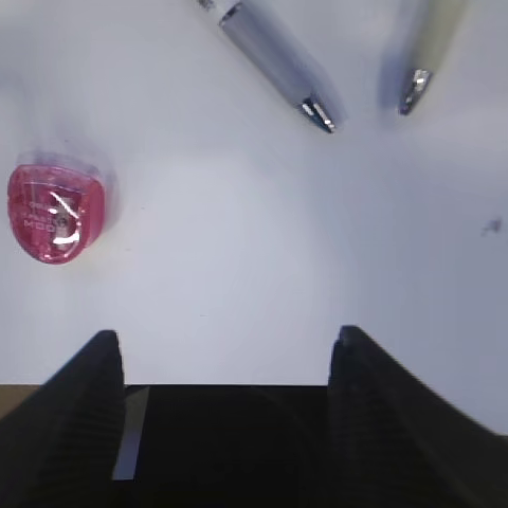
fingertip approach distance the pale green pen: 8.6 centimetres
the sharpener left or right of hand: Left
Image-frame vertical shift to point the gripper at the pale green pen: Up
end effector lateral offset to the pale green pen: Right 7.1 centimetres
